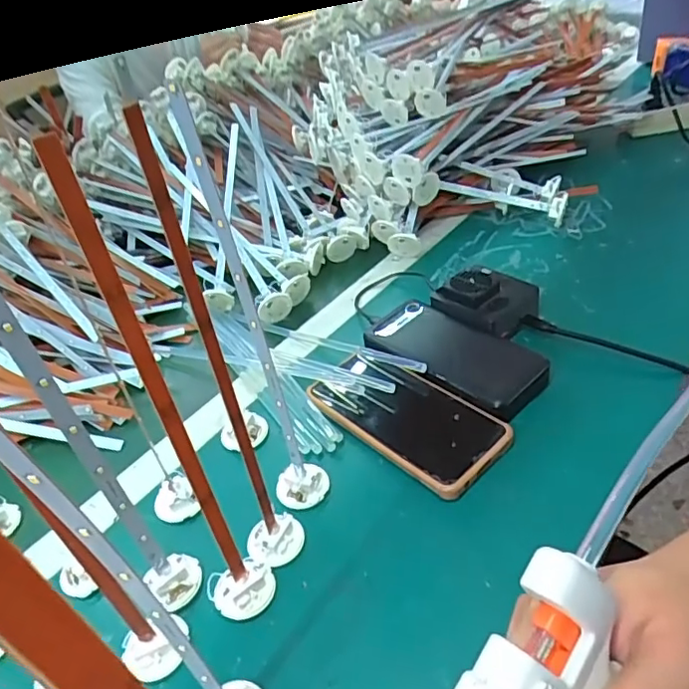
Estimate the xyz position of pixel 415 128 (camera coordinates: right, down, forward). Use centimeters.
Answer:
(8.4, -25.4, 68.4)

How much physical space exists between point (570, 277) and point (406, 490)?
30.9 cm

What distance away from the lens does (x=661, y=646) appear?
209mm

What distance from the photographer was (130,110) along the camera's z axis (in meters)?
0.221

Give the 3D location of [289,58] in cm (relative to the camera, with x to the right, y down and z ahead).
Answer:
(-7.9, -40.9, 82.9)

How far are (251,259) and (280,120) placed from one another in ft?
0.823

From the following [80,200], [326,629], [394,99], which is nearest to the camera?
[80,200]

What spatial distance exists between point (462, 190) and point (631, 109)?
28.6cm

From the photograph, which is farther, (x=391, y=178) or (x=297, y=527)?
(x=391, y=178)

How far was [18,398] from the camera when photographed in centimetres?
52.2

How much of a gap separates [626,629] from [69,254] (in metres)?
0.664

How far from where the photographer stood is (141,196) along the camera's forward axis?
72.0 centimetres

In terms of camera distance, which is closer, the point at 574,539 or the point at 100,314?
the point at 574,539

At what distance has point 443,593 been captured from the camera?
0.361 meters

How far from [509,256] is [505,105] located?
0.695ft

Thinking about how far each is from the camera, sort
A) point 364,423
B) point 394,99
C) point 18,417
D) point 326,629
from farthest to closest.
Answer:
point 394,99, point 18,417, point 364,423, point 326,629

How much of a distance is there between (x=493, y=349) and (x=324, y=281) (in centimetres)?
24.3

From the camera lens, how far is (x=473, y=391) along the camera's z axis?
46.3 centimetres

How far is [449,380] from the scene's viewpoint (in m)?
0.475

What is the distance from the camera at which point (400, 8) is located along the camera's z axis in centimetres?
95.9

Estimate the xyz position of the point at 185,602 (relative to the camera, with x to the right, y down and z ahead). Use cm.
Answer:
(-10.2, 16.6, 37.4)

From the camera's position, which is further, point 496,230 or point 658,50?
point 658,50

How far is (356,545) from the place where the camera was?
0.395m
